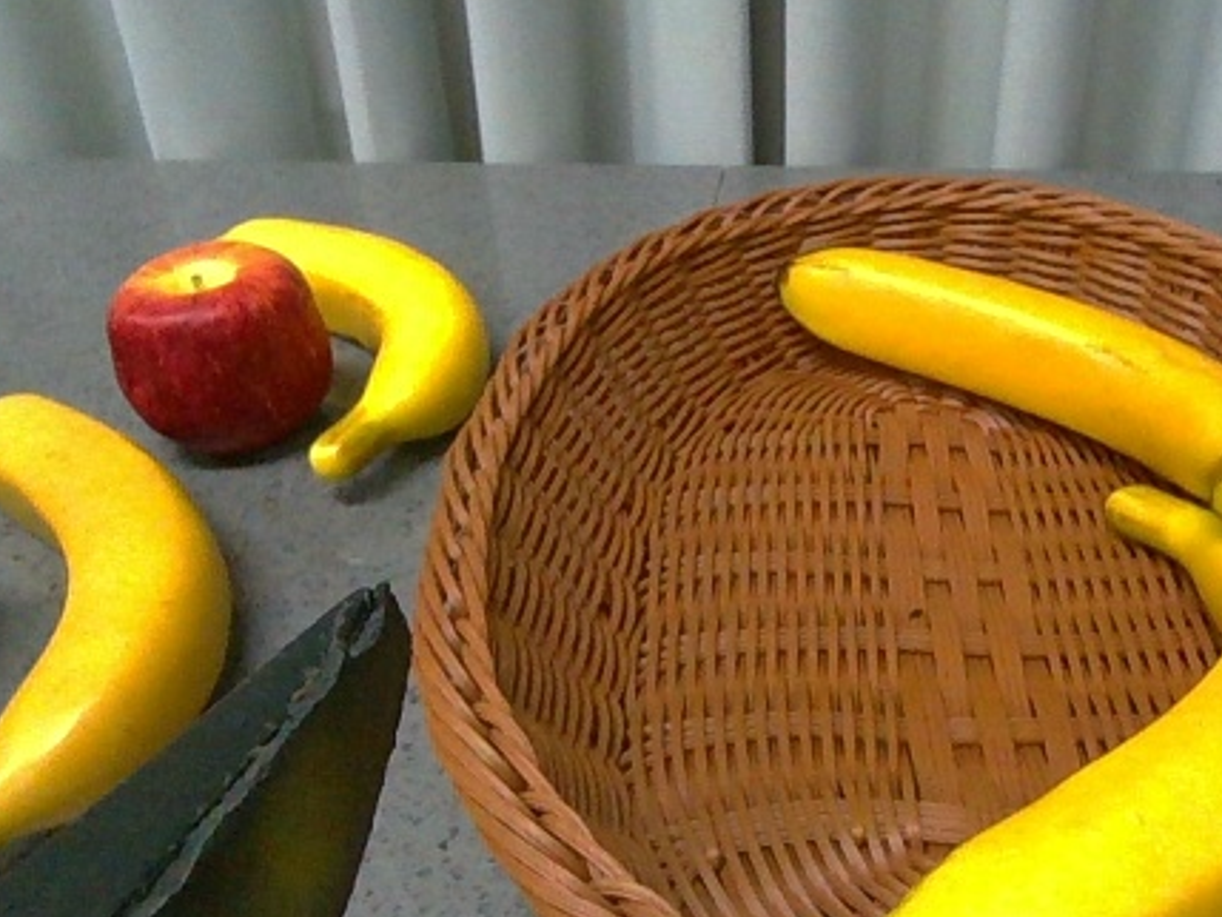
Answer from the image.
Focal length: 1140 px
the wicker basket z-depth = 0.307 meters.
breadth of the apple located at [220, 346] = 0.067 meters.
